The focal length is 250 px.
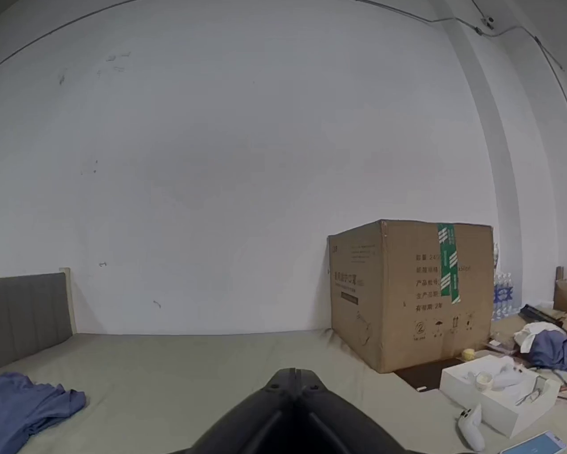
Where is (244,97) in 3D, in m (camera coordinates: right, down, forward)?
(-0.236, -0.789, 1.409)

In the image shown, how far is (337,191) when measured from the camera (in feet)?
4.573

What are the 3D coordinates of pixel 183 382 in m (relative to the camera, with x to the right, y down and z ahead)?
(-0.319, 0.469, 0.642)

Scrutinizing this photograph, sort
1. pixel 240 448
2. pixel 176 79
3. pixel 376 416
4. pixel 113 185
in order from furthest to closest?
pixel 176 79 > pixel 113 185 > pixel 376 416 > pixel 240 448

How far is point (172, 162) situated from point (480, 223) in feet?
6.978

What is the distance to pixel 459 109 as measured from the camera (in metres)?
1.685

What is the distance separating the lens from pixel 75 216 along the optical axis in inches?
46.63

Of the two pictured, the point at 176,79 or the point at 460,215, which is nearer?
the point at 176,79

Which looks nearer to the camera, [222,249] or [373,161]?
[222,249]

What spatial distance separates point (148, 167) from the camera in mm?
1282

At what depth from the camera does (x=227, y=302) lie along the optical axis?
1242mm

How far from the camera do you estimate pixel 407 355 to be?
0.689m

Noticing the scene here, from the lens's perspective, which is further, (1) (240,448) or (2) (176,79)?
(2) (176,79)

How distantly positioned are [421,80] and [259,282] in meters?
1.956

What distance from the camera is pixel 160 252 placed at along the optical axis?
123.3cm

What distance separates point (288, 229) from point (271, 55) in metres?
1.194

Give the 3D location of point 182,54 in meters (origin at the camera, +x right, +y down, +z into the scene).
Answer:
(-0.684, -1.200, 1.406)

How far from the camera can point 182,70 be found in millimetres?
1387

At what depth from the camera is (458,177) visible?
156.4 centimetres

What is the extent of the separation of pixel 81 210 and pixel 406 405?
176.1cm

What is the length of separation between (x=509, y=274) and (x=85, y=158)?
297.1 cm

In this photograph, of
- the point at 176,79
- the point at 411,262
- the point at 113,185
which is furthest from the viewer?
the point at 176,79

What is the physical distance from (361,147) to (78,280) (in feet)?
6.083
